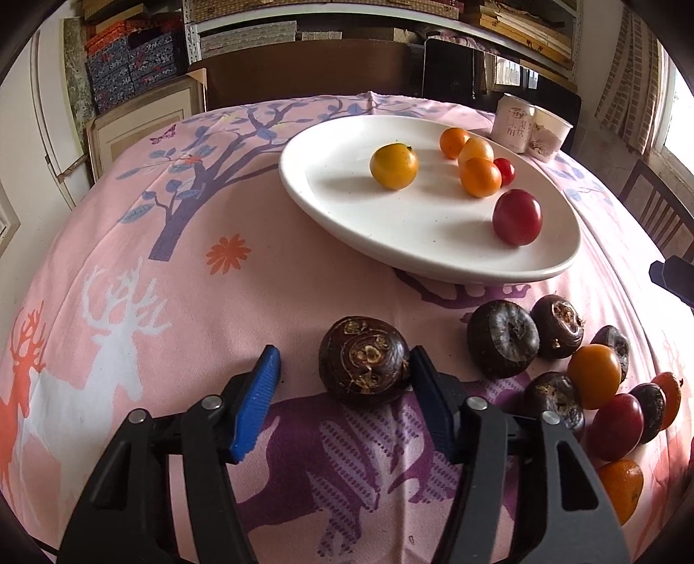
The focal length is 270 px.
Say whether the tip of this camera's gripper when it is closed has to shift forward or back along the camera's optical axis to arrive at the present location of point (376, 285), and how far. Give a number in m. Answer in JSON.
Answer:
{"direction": "forward", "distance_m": 0.022}

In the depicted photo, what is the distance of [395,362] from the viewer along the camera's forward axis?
0.101 m

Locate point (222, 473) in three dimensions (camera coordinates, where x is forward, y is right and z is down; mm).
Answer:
(48, -29, 46)

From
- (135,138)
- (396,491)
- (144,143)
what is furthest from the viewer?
(135,138)

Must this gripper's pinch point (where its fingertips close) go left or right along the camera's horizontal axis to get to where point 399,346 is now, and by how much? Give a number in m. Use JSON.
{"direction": "right", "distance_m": 0.023}

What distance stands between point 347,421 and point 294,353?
0.042 m

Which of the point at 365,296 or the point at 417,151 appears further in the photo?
the point at 417,151

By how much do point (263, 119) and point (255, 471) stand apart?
43.7cm

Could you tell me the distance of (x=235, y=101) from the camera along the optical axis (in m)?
0.815

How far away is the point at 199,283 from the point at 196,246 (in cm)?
3.8

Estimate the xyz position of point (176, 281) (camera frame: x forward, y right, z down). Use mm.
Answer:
(152, -110, -2)

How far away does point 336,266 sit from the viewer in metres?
0.160

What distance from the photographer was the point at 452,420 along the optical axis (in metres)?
0.069

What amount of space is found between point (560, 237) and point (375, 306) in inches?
6.38

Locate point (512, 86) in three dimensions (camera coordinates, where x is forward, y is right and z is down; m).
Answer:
(1.431, 1.427, -1.675)

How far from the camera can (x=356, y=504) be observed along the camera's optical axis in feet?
0.273

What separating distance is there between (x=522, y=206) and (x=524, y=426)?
0.144 m

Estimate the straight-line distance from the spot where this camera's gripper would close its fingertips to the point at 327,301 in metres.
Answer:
0.031

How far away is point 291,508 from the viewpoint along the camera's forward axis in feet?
0.266

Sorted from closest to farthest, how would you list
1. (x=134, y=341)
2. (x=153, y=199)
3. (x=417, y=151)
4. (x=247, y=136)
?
(x=134, y=341) < (x=153, y=199) < (x=417, y=151) < (x=247, y=136)

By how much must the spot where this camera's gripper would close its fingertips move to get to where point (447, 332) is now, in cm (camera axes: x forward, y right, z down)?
(0.4, 5.6, -0.9)

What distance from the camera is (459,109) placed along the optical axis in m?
0.433

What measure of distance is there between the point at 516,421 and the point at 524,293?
11.3cm

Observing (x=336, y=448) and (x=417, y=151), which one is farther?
(x=417, y=151)

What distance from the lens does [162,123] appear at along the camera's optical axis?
2.457 ft

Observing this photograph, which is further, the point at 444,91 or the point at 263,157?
the point at 444,91

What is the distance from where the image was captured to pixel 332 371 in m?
0.101
